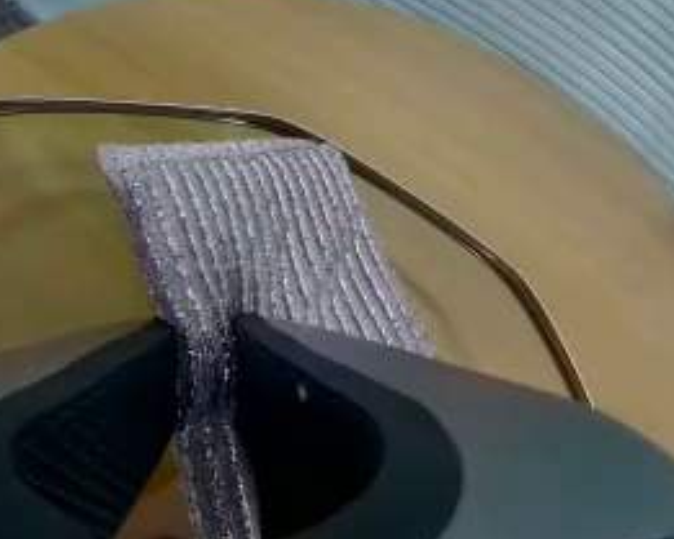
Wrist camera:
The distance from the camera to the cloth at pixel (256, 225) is 11.8 cm.
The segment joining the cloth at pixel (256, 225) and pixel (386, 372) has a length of 5.6 cm.
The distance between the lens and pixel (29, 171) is 15.1 cm.
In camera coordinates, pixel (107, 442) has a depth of 7.7 cm.
